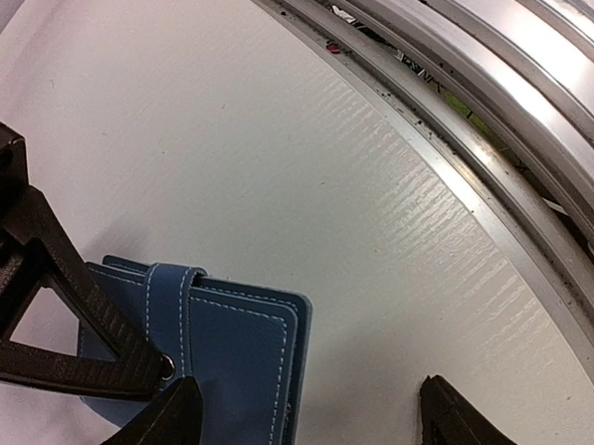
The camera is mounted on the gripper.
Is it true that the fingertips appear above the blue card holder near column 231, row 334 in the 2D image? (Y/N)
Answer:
N
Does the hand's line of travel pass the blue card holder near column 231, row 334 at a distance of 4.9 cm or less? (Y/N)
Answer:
Y
